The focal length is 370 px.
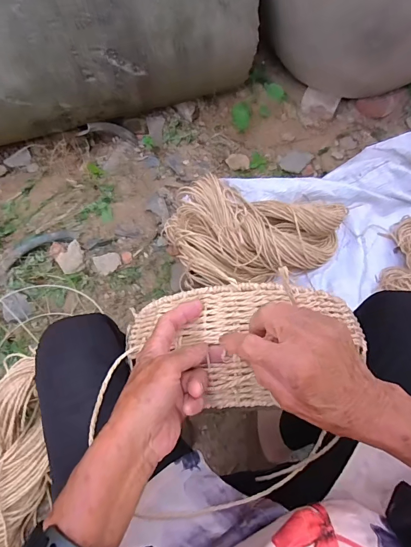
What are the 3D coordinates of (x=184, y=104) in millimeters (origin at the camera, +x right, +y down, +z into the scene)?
(-73, -586, 1277)

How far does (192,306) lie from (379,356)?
262mm

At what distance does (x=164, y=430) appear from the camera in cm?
29.4

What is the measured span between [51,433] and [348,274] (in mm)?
862

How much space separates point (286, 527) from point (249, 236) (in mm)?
697

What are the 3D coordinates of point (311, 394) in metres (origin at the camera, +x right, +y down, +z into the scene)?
(0.082, 0.094, 0.284)

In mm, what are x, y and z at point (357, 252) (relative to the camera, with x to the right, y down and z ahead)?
(437, -59, 1061)

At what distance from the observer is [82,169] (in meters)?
1.158

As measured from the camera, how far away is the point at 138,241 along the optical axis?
104.5 cm

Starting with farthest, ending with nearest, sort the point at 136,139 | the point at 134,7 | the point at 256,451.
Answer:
the point at 136,139
the point at 134,7
the point at 256,451

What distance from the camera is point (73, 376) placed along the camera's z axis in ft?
1.341

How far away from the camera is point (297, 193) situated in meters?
1.085

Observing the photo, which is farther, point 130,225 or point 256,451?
point 130,225

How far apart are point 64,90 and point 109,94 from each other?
116 mm

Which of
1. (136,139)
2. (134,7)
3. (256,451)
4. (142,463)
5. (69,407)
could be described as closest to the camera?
(142,463)

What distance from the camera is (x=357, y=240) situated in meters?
1.069

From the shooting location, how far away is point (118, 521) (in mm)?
266

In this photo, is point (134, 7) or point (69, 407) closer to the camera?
point (69, 407)

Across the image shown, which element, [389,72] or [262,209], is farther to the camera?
[389,72]

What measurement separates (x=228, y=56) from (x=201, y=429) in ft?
3.214

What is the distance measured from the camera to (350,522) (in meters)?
0.275

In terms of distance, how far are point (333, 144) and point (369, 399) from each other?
117.2cm

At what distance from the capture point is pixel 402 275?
99.5 cm
